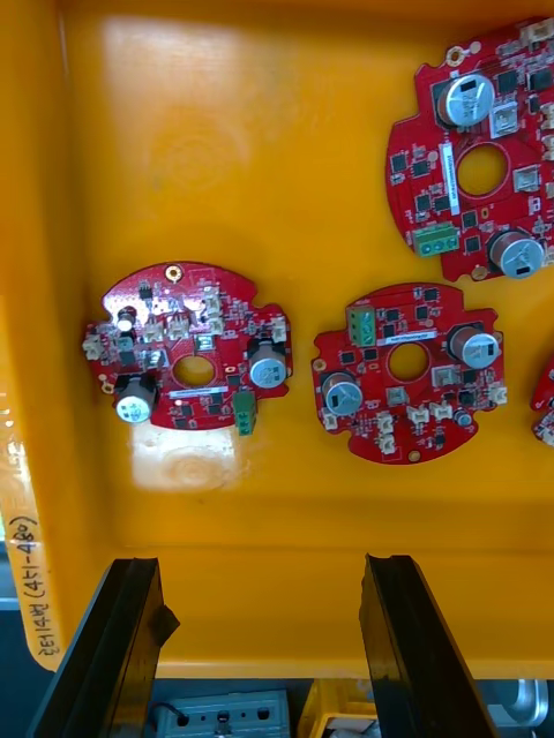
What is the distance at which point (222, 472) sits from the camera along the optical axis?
0.247m

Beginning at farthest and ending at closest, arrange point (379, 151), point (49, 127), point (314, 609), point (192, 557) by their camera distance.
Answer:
point (192, 557)
point (314, 609)
point (379, 151)
point (49, 127)

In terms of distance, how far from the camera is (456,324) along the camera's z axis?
0.689 feet

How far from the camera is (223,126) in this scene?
0.578 ft

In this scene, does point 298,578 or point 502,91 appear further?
point 298,578

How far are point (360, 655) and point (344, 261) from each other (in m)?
0.193

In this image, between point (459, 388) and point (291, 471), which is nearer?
point (459, 388)

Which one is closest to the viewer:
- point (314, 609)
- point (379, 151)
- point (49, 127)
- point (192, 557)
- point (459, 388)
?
point (49, 127)

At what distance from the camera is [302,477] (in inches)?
9.85

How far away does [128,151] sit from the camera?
179 millimetres

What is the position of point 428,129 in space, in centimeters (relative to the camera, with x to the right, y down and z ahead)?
(6.3, -8.9, 17.5)

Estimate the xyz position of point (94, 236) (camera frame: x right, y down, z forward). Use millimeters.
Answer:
(-73, -51, 191)

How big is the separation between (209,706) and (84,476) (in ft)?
0.834

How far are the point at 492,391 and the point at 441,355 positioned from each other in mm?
30

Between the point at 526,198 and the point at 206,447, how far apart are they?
18.6 centimetres

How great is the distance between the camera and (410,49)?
167 mm

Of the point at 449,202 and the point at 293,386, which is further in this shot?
the point at 293,386

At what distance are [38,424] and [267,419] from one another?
10.7 cm

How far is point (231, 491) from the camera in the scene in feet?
0.829

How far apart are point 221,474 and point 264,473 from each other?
2.4 centimetres

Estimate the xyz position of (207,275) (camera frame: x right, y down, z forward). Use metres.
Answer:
(-0.024, -0.034, 0.185)

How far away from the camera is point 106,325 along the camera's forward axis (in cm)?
19.5

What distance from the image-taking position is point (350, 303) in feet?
0.684
